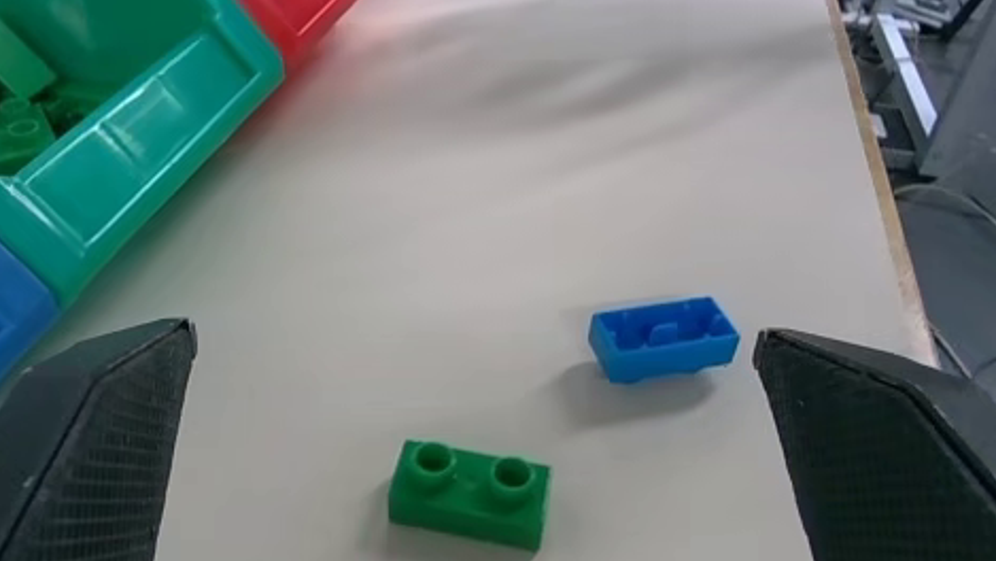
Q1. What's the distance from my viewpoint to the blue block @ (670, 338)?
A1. Depth: 20.5cm.

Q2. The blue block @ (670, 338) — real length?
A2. 3.4cm end to end.

